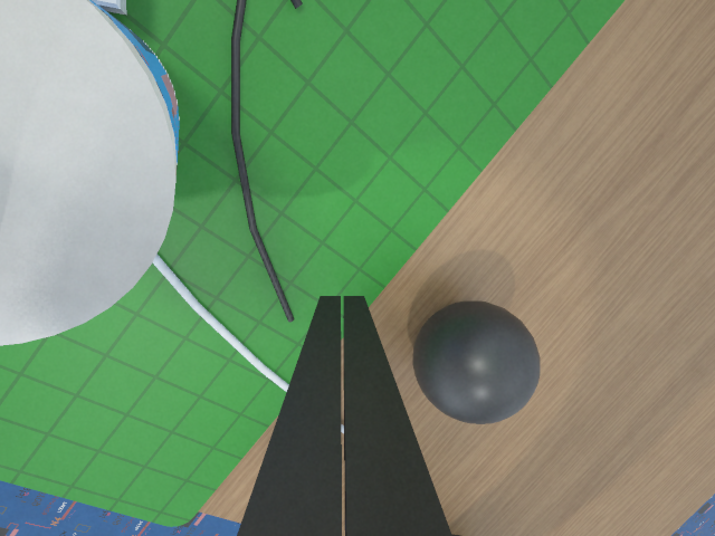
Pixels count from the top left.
How far from the camera would you say the bottle located at (21, 164) is (millimeters)? -> approximately 50 millimeters
is the ball located at (476, 362) closer than 100 millimeters to the camera -> no
I need to know which of the spot at (637, 467) and the spot at (104, 367) is farther from the camera. -> the spot at (637, 467)
Check the photo: how much farther is the spot at (683, 260) than the spot at (253, 212) (millimeters)? -> approximately 115 millimeters
Report the depth value at the spot at (355, 70). Use millimeters. -> approximately 188 millimeters
Need depth of the spot at (180, 363) from the camera. Use millimeters. -> approximately 212 millimeters
